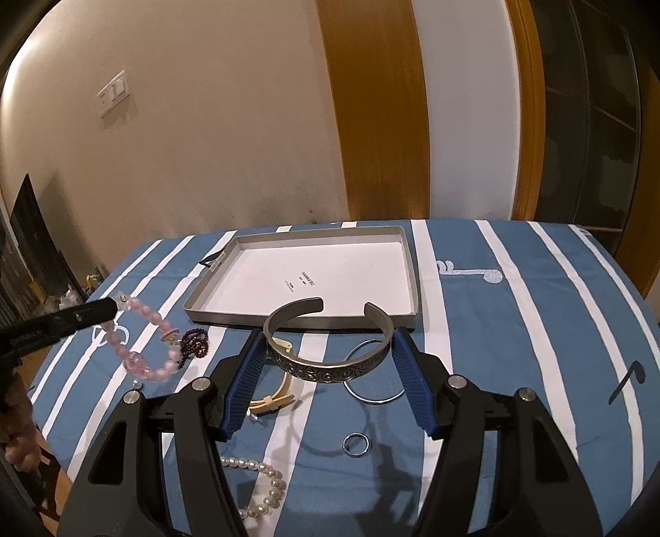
**What's the camera's distance to point <445, 139>? No need to be exact.**
39 centimeters.

**What's the camera's distance to point <402, 289>? No need to be exact.**
32 centimeters.

**What's the camera's distance to point <375, 176>? No need to be exact.**
45 centimeters.

**What's the camera's distance to point <187, 236>? No need to be exact.**
58 centimeters.

**What's the camera's distance to point <540, 185>? No need to be exact.**
39 centimeters.

**What's the camera's distance to point <201, 359>? No need to be exact.**
27 centimeters.

**please estimate depth for point <285, 294>
No need to be exact.**
34 centimeters.

